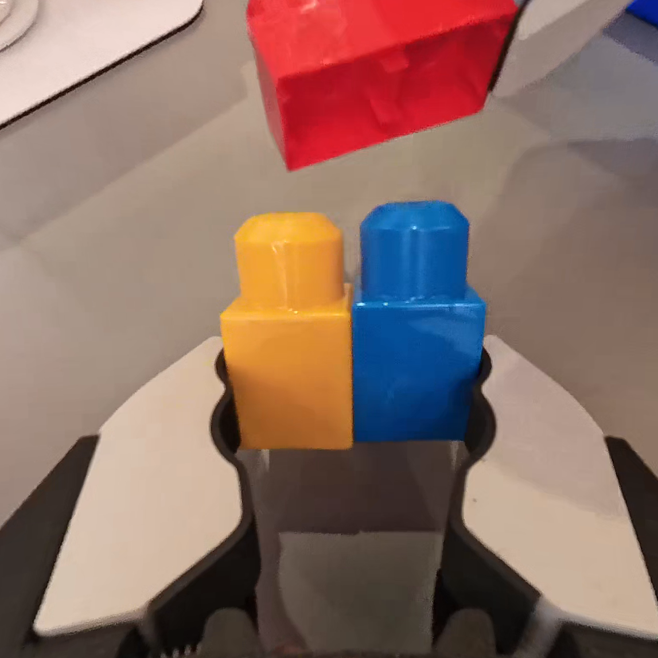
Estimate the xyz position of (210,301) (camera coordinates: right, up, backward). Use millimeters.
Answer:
(-48, 10, -194)

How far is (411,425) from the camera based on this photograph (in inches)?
4.62

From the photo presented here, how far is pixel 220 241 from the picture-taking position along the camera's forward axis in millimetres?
209

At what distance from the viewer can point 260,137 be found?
239mm

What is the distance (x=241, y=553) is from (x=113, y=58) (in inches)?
10.92

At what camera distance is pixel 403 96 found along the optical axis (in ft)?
0.428

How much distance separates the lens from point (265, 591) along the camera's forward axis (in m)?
0.141

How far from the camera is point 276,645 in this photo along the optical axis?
133 millimetres

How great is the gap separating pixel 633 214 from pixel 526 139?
0.063 meters

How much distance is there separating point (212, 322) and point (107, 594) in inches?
5.31

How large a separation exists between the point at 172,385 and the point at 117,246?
12.8 cm

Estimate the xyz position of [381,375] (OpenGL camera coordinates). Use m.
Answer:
(0.013, -0.012, -0.113)

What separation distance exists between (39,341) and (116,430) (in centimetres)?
12.0

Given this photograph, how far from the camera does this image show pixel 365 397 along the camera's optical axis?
0.379 ft

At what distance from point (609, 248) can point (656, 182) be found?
0.050m

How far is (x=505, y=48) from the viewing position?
0.399 feet

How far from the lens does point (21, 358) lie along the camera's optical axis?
0.604 ft

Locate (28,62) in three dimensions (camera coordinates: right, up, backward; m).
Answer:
(-0.153, 0.134, -0.262)
